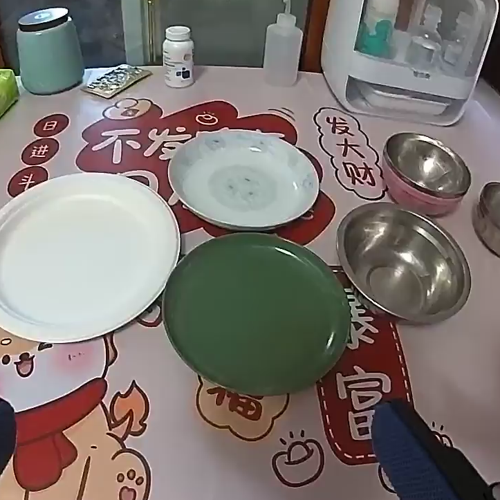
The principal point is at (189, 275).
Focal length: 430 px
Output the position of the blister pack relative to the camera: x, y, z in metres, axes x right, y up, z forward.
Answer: (-0.126, 0.347, 0.676)
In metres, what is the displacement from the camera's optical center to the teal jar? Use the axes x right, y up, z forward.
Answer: (-0.232, 0.379, 0.603)
